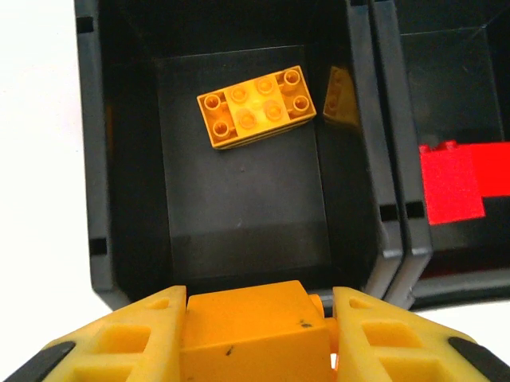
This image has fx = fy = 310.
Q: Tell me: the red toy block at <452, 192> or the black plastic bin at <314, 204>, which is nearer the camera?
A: The red toy block
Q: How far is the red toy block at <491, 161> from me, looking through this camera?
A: 7.1 inches
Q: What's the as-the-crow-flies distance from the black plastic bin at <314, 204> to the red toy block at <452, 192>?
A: 3.0 inches
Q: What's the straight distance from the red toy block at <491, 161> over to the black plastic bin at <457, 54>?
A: 3.0 inches
